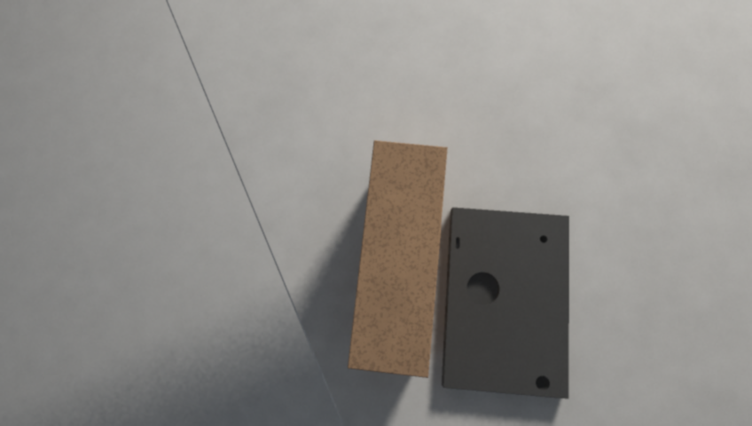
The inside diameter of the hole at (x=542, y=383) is 1.3 centimetres.
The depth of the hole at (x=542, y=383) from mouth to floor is 1.1 centimetres.
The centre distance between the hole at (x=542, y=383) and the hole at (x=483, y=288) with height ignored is 10.3 centimetres.
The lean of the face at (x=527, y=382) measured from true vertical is 90 deg.
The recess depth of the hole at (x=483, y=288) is 0.8 centimetres.
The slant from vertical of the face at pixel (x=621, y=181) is 90 deg.
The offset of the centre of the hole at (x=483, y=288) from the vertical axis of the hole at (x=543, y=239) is 7.9 centimetres.
